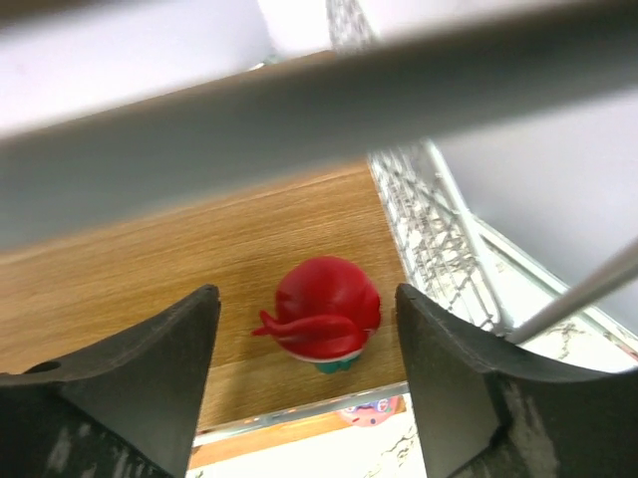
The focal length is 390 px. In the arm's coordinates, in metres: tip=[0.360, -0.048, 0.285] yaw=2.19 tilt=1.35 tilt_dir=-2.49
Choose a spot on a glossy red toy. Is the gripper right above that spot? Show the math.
Glossy red toy: at (321, 314)
Spot straight below the gripper: (305, 292)
Gap right in the picture ≈ 0.010 m
Gap up in the picture ≈ -0.017 m
Picture right, in the arm's axes = (cos(yaw), sin(yaw)) = (cos(2.19), sin(2.19)) = (-0.580, 0.814)
Picture up, in the arm's axes = (-sin(yaw), cos(yaw)) = (-0.814, -0.580)
Move = gap right × picture right + gap up × picture up = 0.010 × (-0.580, 0.814) + (-0.017) × (-0.814, -0.580) = (0.008, 0.018) m
New position = tip + move = (0.360, -0.048) + (0.008, 0.018) = (0.368, -0.030) m
Distance to move = √(0.008² + 0.018²) = 0.01970 m
Lined up (within 0.02 m)? 0.01970 < 0.02, so yes
